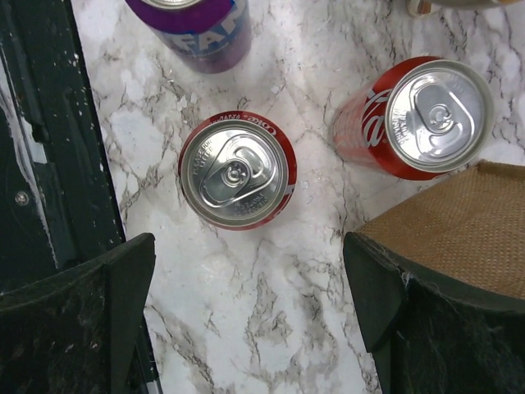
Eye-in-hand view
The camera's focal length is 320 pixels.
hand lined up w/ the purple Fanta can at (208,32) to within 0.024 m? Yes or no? No.
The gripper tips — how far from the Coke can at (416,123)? The separation between the fingertips and the Coke can at (416,123) measures 0.098 m.
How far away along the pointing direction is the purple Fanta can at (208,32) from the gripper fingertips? Looking down the gripper's axis, the fingertips are behind the purple Fanta can at (208,32) by 0.097 m.
